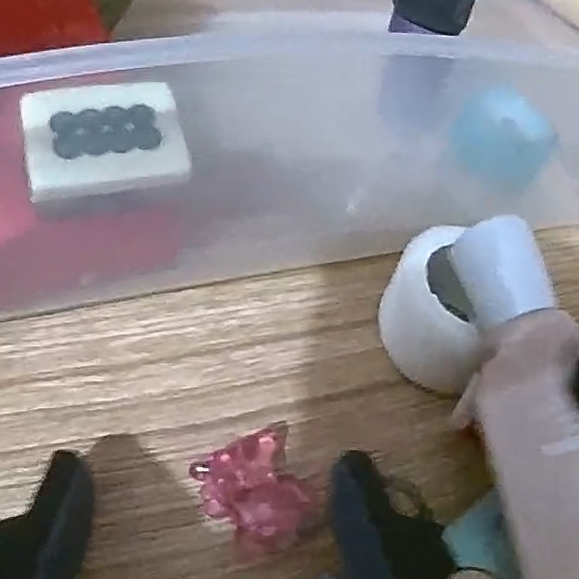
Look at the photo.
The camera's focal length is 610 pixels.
If a sheet slid horizontally across the camera's lens and covered the pink hair clip before the pale pink tube, which side did it come in from, right or left?
A. left B. right
A. left
Which vertical rule-of-thirds line is the white tape roll farther from: right or left?
A. right B. left
B. left
For someone facing the lens head-on, which arm, right or left, would have to reach across their body to touch the pale pink tube?
A. right B. left
A. right
If this image were a map with north pointing up, which of the pink hair clip or the mahjong tile near (105,148) would lie further north?
A. the mahjong tile B. the pink hair clip
A. the mahjong tile
If the wrist camera were aimed at the pink hair clip, which way should it pan to aim at the mahjong tile near (105,148), left or right?
A. left B. right
A. left
Would shoving the white tape roll rightward bring it closer to the middle of the picture?
A. yes B. no
B. no
